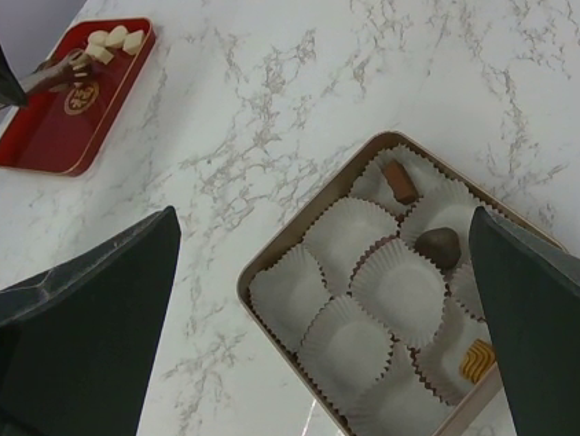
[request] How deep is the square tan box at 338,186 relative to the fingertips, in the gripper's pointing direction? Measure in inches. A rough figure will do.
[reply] 7in
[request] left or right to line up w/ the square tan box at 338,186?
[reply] right
